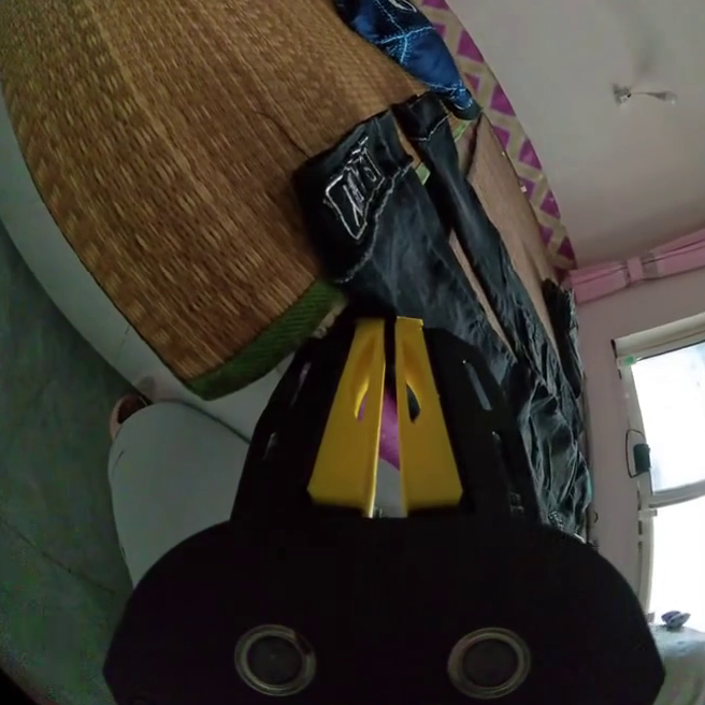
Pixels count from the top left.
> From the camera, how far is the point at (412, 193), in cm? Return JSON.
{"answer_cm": 27.2}
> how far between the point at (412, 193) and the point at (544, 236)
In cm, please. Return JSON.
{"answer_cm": 278.9}
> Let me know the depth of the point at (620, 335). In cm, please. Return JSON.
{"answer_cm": 178.8}
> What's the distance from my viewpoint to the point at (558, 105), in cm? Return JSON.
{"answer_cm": 146.0}
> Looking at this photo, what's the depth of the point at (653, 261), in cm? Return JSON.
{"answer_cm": 164.7}
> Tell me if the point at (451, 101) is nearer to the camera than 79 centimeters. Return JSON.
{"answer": true}
